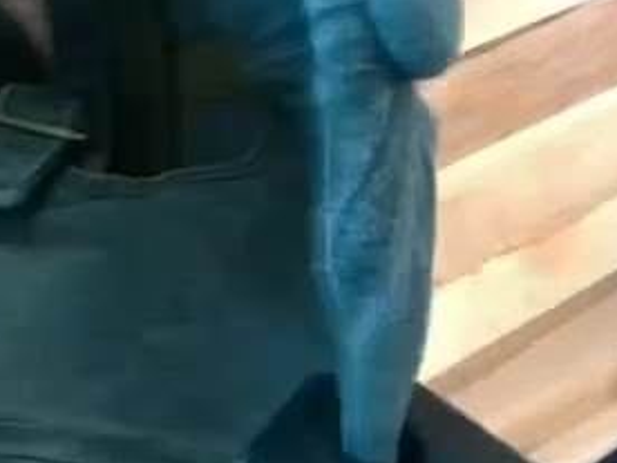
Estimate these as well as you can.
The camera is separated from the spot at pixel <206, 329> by 15.2 centimetres.
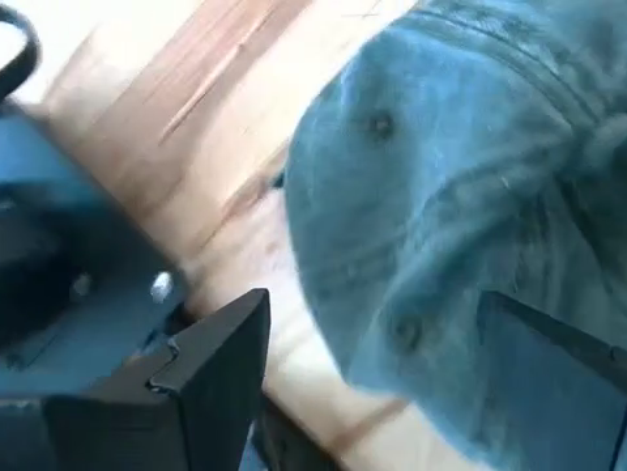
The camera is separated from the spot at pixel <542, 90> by 9.9 centimetres.
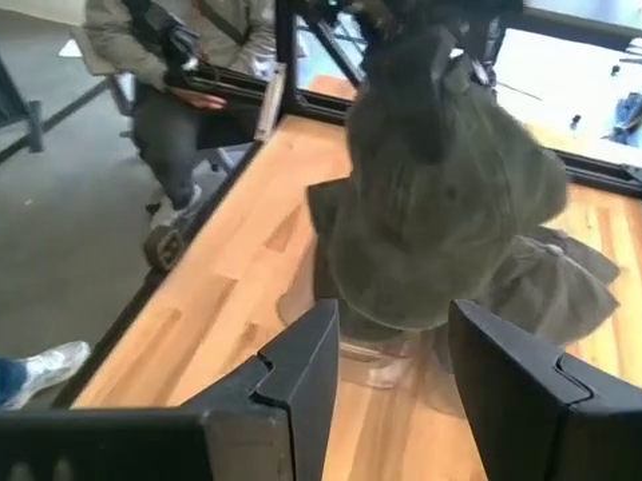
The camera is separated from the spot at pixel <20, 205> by 193.3 centimetres.
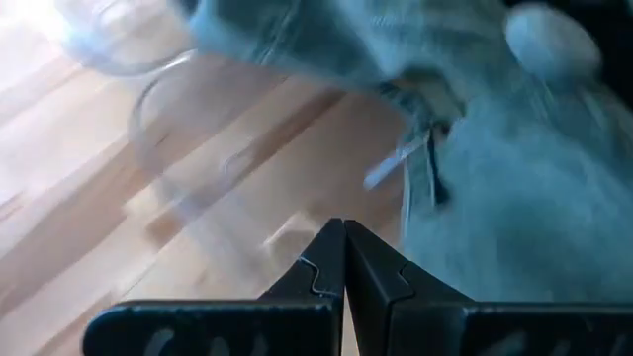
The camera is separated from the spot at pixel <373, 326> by 7.1 centimetres.
